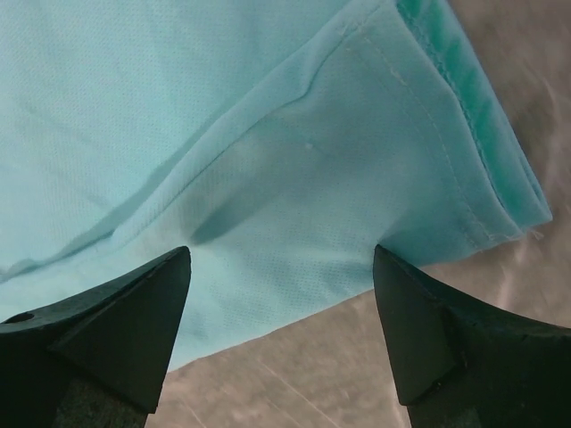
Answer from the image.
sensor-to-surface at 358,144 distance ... 130 mm
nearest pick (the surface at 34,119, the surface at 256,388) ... the surface at 34,119
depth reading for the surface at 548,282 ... 141 mm
